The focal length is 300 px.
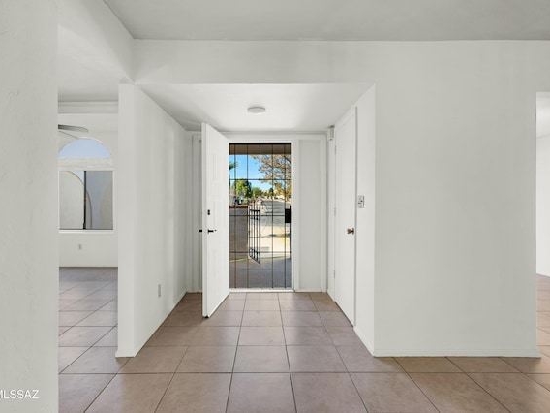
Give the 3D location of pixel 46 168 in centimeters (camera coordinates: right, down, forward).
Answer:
(-110, -18, 142)

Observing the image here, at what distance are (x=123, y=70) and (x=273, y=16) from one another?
116cm

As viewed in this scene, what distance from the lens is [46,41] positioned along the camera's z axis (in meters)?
1.41

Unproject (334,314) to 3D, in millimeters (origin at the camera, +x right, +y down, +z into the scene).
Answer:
(637, 1164, 3283)

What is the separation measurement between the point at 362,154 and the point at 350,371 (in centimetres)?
173

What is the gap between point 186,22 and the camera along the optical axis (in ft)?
7.00

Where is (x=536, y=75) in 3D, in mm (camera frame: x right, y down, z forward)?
(2064, -1036, 2459)

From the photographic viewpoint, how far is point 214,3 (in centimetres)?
193

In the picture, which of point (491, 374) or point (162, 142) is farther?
point (162, 142)

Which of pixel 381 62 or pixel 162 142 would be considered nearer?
pixel 381 62

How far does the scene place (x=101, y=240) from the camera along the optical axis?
5466 millimetres

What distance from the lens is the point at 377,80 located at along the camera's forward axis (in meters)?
2.41

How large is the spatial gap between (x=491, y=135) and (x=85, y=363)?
11.9 feet

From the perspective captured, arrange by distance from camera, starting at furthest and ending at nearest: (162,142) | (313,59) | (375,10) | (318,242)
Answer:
(318,242) > (162,142) > (313,59) > (375,10)

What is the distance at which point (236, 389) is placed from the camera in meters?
1.97

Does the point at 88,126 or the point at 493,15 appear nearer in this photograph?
the point at 493,15

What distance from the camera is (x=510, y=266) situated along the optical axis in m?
2.45

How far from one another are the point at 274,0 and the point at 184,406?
2552 mm

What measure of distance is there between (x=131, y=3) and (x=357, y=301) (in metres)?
2.94

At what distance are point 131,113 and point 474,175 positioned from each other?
275 cm

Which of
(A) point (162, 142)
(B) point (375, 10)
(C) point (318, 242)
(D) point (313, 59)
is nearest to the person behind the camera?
(B) point (375, 10)

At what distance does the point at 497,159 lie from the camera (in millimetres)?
2446

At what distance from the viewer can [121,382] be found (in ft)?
6.64
